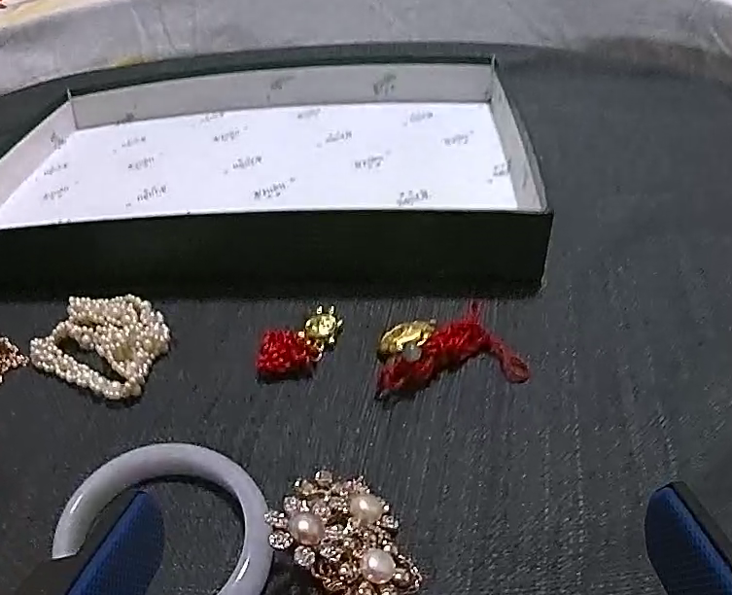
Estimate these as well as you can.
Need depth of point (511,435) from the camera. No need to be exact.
0.18 m
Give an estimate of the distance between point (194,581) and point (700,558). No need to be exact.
0.13 m
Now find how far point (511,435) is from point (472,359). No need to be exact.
0.04 m
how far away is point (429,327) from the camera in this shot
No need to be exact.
0.22 m
